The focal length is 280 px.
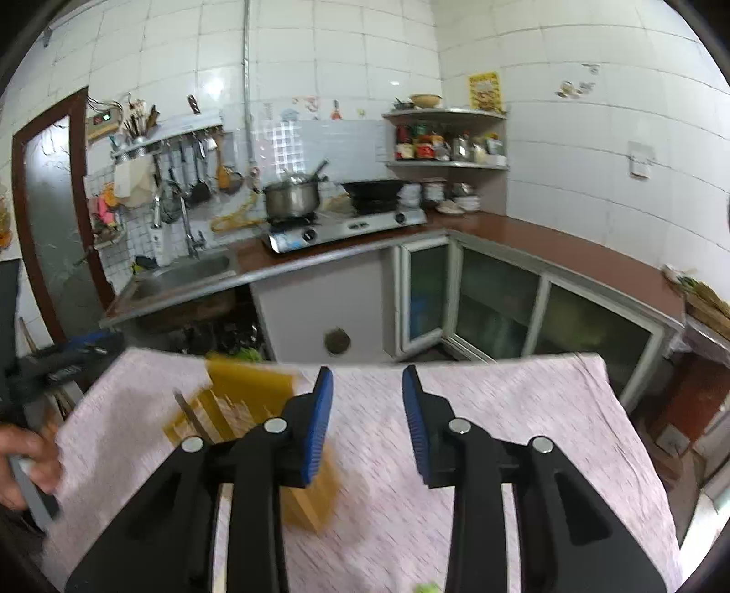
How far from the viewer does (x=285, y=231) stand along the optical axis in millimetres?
1002

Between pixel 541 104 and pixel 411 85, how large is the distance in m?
0.873

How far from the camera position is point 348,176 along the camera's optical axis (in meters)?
1.542

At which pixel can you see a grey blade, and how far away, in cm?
(192,413), 23.7 cm

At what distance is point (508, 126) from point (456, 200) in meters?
0.607

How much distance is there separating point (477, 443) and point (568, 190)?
63.60 inches

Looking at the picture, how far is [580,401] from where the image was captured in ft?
1.102

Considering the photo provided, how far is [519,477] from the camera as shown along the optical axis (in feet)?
0.198

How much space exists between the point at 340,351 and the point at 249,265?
0.593m

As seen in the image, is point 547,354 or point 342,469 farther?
point 547,354

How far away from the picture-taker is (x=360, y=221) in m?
1.129

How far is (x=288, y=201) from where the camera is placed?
3.471ft

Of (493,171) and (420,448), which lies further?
(493,171)

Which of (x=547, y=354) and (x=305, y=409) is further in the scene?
(x=547, y=354)

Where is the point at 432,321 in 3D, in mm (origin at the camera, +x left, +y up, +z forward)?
(-361, -116, 1500)

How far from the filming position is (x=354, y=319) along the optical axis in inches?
51.11

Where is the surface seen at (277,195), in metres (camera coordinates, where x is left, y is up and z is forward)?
(0.359, 0.423, 1.048)

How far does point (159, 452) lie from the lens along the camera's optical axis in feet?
0.956
